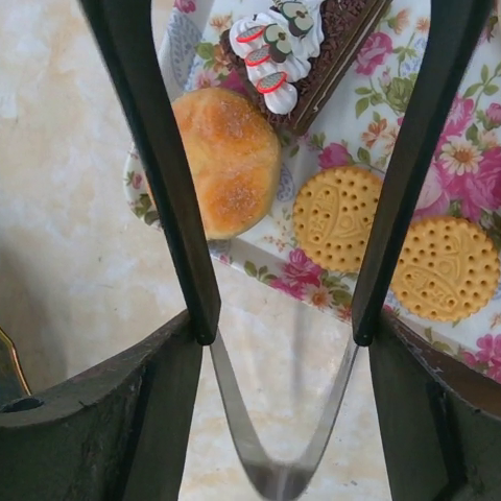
1. Quick one: depth of the bun at (228, 136), in metres?
0.186
2. left or right to line up w/ the bun at (228, 136)?
left
